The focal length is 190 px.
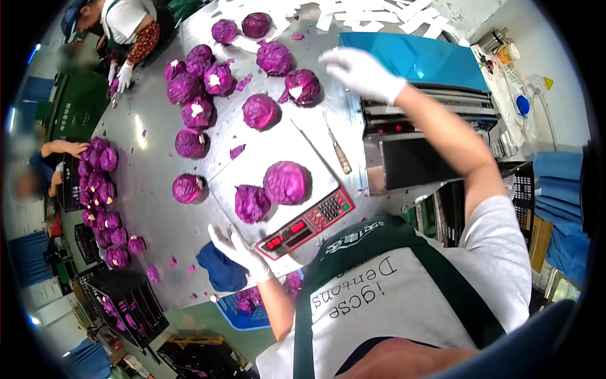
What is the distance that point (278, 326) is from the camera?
0.380 metres

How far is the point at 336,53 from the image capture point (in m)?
0.274

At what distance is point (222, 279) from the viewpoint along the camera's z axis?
1.985ft

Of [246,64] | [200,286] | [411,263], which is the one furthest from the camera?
[200,286]

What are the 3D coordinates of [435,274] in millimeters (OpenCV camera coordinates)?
(163, 101, 176)

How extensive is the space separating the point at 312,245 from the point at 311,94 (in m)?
0.454

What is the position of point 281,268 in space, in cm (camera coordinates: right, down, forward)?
(-6.3, 26.3, 61.6)

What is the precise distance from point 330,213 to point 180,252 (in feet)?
2.011

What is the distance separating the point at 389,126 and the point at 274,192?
1.053 feet

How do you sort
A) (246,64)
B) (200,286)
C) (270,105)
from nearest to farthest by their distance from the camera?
(270,105)
(246,64)
(200,286)

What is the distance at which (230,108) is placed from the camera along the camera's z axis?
0.592m

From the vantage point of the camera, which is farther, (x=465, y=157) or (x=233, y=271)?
(x=233, y=271)

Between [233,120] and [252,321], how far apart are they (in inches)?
44.81

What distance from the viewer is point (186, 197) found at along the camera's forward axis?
1.771 feet

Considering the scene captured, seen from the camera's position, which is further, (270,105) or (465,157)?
(270,105)

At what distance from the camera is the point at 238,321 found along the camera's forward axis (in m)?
0.993

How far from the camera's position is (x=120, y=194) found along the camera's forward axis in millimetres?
690

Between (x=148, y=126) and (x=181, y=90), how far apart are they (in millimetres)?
333

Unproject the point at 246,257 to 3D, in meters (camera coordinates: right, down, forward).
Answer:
(-0.116, 0.147, 0.392)

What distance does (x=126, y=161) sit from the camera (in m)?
0.646

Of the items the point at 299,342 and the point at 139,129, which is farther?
the point at 139,129

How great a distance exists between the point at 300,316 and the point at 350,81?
1.244ft

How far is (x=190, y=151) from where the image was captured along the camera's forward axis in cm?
54.1
